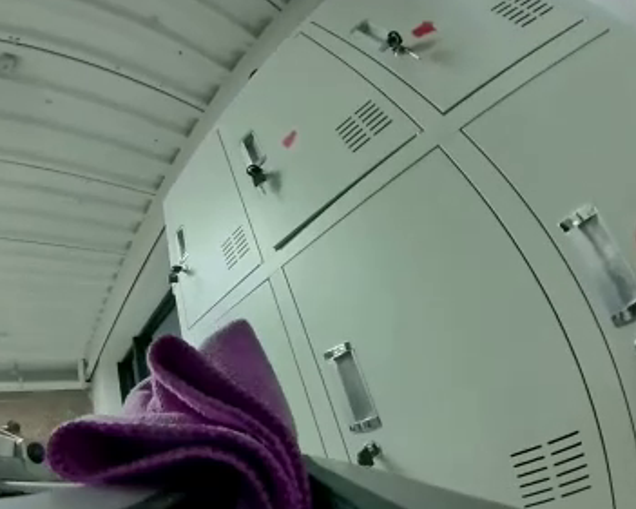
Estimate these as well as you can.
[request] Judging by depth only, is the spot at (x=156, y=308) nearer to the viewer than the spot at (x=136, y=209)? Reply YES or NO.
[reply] NO.
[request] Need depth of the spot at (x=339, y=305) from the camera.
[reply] 35 centimeters.
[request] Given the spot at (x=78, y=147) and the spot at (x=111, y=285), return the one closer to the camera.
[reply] The spot at (x=78, y=147).
